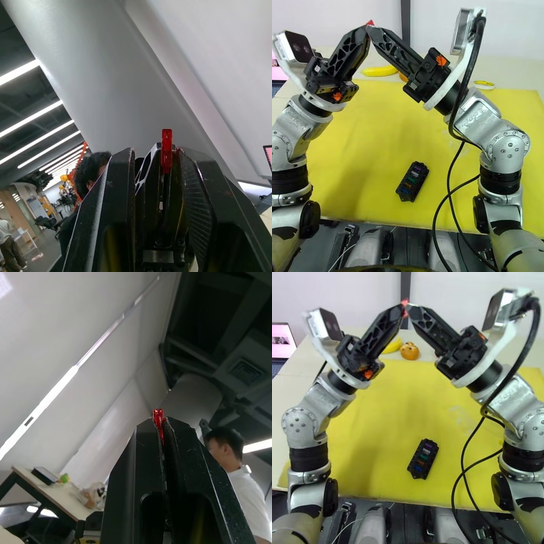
How far does point x=237, y=466 lie from the point of view of this shot?
About 112.7 cm.

the depth at the person at x=233, y=458?
About 113.7 cm.

How far is point x=212, y=481 from me, looking through this camera?
About 6.2 cm.

